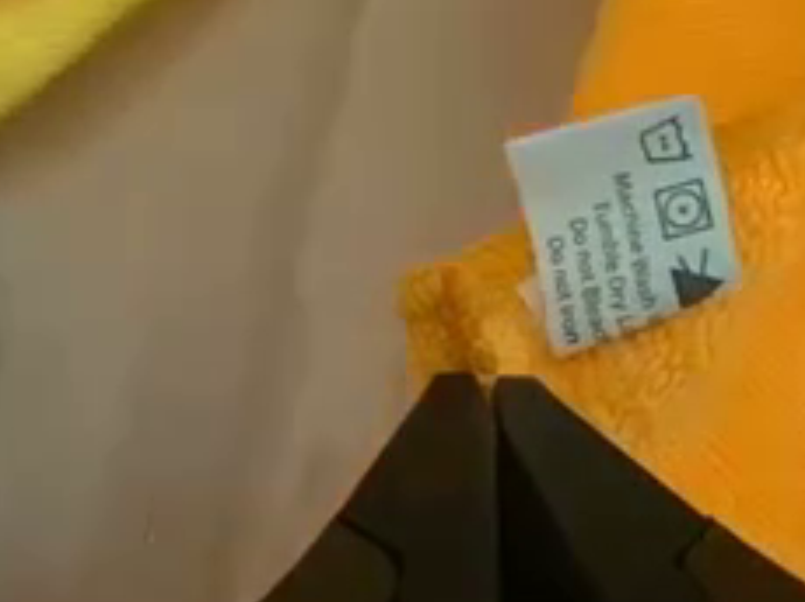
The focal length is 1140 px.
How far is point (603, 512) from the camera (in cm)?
7.7
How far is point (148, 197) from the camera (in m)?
0.187
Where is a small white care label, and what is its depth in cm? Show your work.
Position in the image: (621, 222)
Endpoints: (533, 247), (726, 199)
Apparent size = √((726 − 533)² + (247 − 199)²) = 199 px
True size ≈ 2.3 cm
Depth = focal length × true size ÷ apparent size = 1140 × 2.3 ÷ 199 = 13.2 cm
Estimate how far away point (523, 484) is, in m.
0.084
